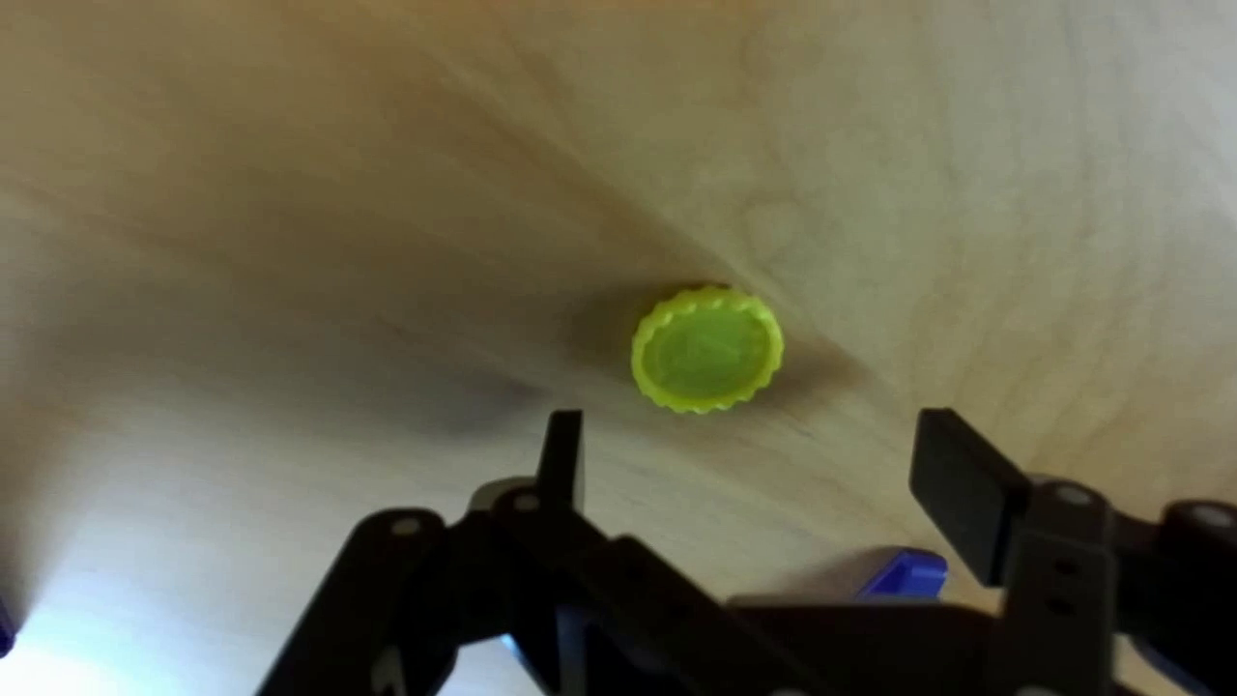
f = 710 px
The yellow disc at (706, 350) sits 150 mm from the camera.
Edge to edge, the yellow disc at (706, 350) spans 33 mm.
